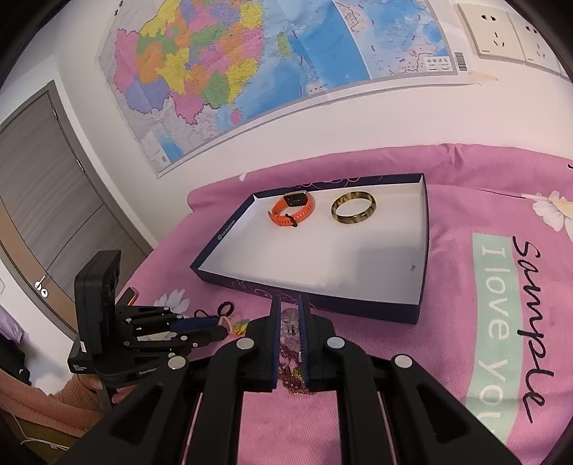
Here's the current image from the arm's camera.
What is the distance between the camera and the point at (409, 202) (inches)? 9.6 inches
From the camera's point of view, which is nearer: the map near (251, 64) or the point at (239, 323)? the point at (239, 323)
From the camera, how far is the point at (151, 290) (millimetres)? 374 millimetres
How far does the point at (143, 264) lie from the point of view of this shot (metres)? 0.488 metres
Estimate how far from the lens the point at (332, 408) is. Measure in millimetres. 128 millimetres
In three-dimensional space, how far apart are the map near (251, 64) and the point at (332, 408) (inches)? 18.9 inches
